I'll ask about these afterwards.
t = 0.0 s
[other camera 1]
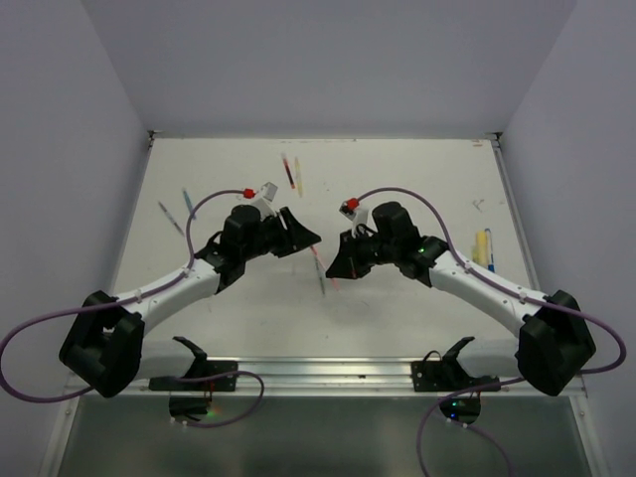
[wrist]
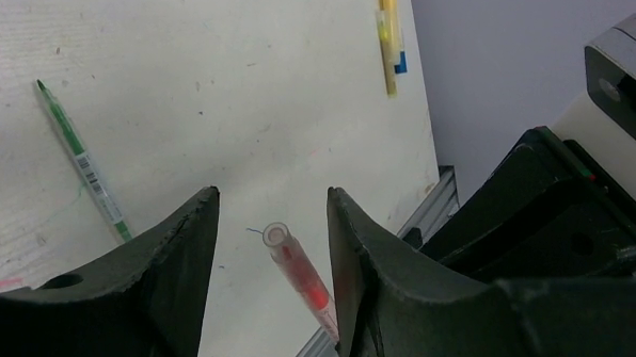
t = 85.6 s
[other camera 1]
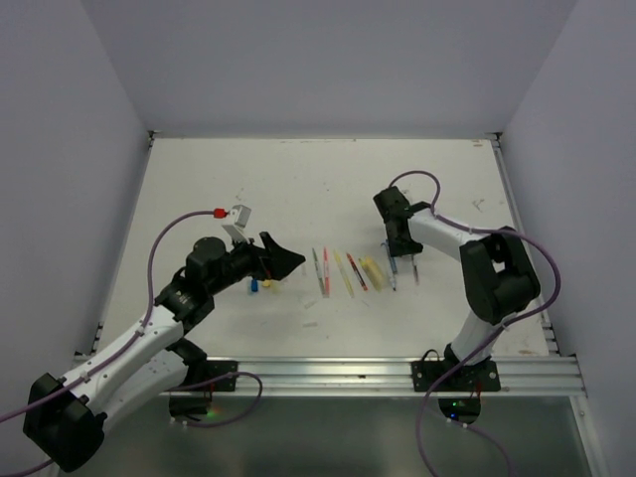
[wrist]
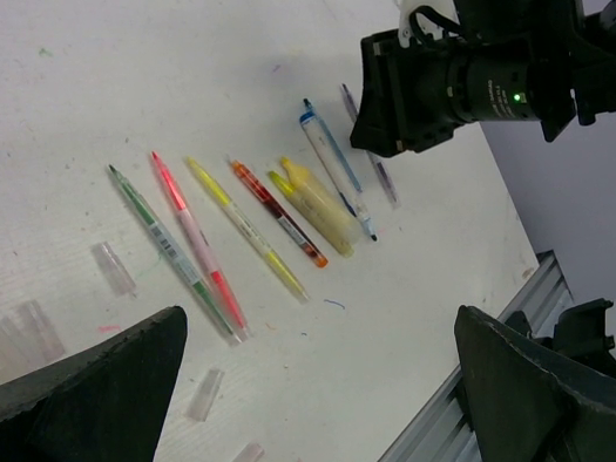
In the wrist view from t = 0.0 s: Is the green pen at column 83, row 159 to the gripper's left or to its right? Left
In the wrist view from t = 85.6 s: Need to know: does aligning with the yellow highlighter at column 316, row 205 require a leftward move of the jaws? Yes
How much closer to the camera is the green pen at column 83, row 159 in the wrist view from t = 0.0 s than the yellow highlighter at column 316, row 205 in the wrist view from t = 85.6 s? 16.4 cm
